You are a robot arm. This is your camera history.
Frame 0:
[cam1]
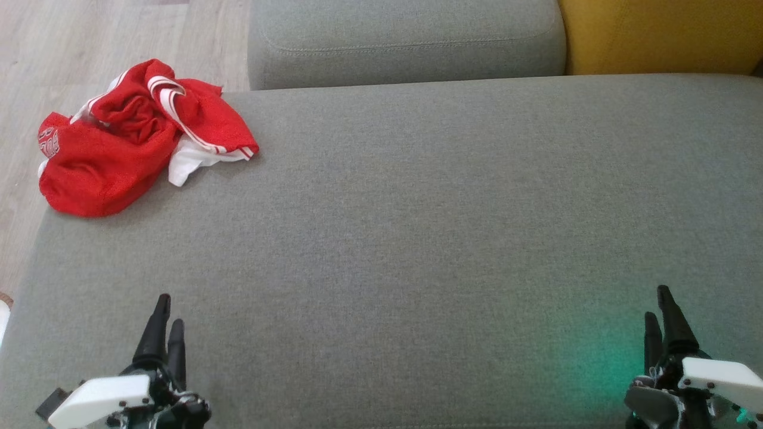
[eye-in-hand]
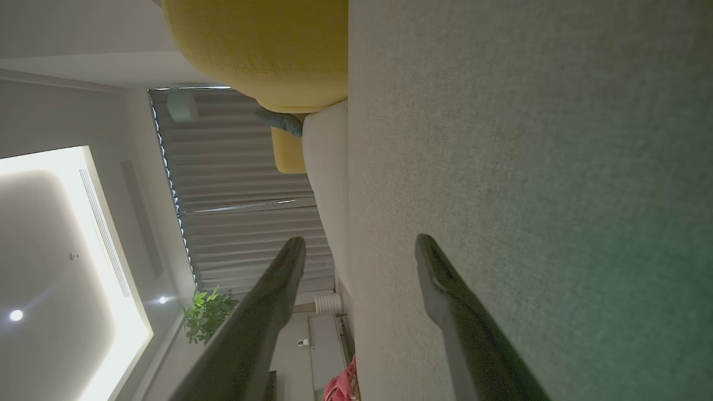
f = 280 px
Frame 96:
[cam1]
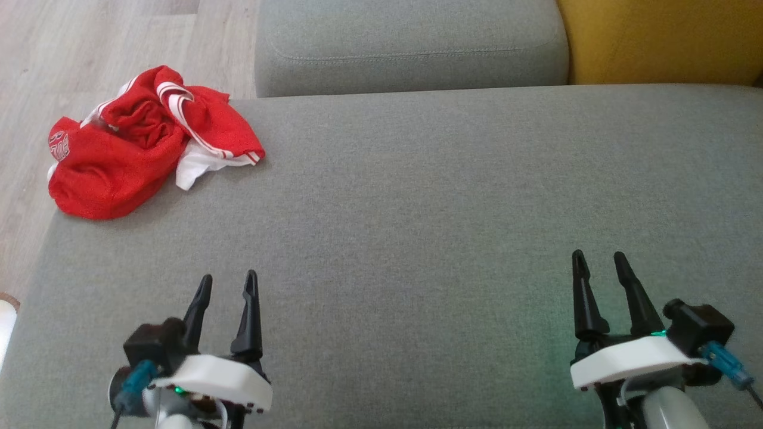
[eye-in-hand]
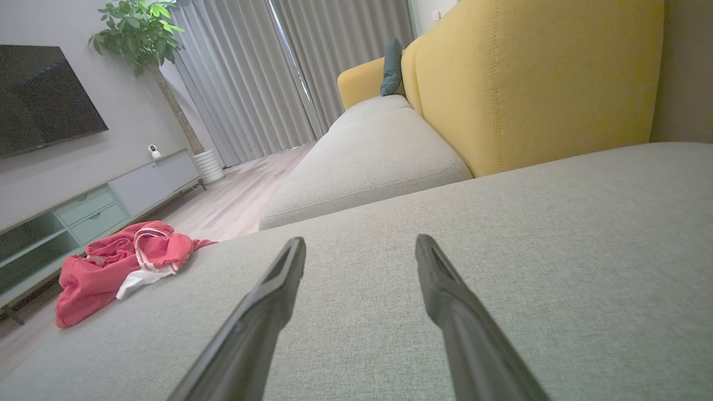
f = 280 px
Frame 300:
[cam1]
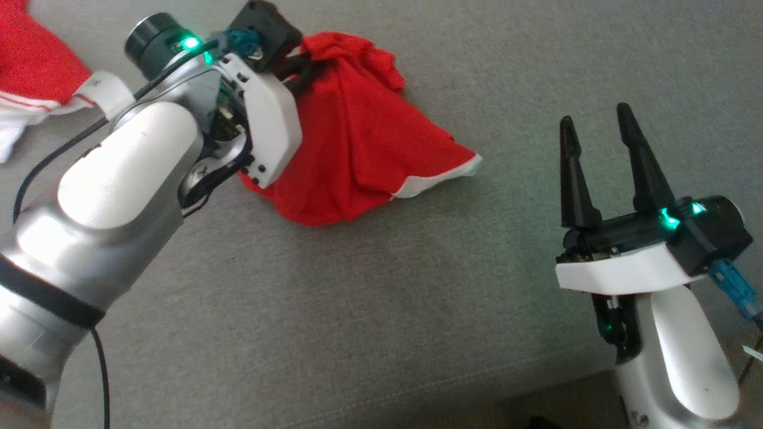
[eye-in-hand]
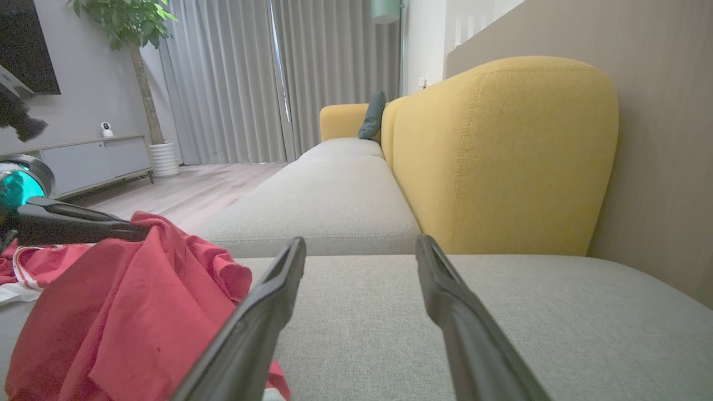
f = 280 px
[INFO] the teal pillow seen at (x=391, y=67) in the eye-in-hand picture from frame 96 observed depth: 2221 mm
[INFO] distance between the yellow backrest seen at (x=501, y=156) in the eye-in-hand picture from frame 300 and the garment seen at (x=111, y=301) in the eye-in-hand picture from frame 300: 547 mm
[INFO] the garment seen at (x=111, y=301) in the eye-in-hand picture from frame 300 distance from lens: 189 mm
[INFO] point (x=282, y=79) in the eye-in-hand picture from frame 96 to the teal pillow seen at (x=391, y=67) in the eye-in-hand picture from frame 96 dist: 1943 mm
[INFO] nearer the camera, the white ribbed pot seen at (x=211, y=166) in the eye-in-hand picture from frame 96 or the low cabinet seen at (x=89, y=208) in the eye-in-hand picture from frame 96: The low cabinet
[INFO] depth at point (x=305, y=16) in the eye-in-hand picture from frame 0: 468 mm
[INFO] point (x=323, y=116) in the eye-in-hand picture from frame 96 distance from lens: 3766 mm
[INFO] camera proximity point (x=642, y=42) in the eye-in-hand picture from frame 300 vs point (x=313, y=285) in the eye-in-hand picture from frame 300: Point (x=313, y=285) in the eye-in-hand picture from frame 300
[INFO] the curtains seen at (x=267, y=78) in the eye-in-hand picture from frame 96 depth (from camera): 3577 mm
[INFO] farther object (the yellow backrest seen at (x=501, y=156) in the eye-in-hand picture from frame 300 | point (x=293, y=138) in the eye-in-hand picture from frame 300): Point (x=293, y=138) in the eye-in-hand picture from frame 300
